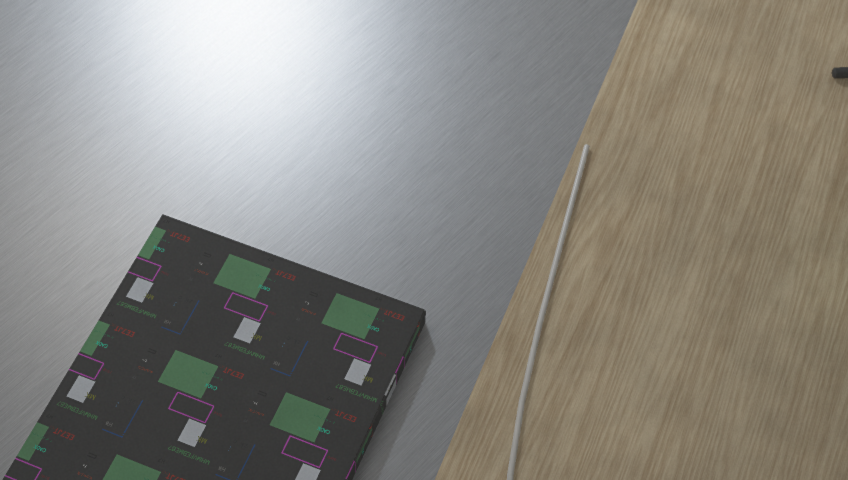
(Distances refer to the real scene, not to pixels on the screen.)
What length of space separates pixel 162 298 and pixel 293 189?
10.9 cm

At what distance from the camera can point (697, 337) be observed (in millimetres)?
816

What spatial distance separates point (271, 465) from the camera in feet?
2.486

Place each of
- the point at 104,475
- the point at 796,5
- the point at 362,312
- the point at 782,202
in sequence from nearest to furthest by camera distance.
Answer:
the point at 104,475 < the point at 362,312 < the point at 782,202 < the point at 796,5

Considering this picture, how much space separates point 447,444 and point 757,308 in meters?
0.197

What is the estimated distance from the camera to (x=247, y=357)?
2.595 ft

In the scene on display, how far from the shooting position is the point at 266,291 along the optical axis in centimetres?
81.3

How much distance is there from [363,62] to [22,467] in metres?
0.331

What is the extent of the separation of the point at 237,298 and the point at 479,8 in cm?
26.7

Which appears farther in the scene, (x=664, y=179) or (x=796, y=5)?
(x=796, y=5)

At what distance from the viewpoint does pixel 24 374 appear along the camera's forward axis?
2.623 ft

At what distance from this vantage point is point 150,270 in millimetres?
819

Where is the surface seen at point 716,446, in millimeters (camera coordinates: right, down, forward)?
(158, 112, 781)

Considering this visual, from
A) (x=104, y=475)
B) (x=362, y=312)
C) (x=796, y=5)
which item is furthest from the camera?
(x=796, y=5)

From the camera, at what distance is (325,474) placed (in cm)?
75.5

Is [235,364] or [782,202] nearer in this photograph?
[235,364]

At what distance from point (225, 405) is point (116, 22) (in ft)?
0.962

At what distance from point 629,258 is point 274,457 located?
239mm

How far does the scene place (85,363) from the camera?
2.584 ft

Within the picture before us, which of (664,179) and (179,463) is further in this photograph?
(664,179)

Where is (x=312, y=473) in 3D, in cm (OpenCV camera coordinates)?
(-5.8, 12.2, 75.6)

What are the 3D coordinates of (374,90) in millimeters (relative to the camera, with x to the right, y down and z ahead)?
(-31, -94, 907)

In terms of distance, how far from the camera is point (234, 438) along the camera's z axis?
2.511 feet
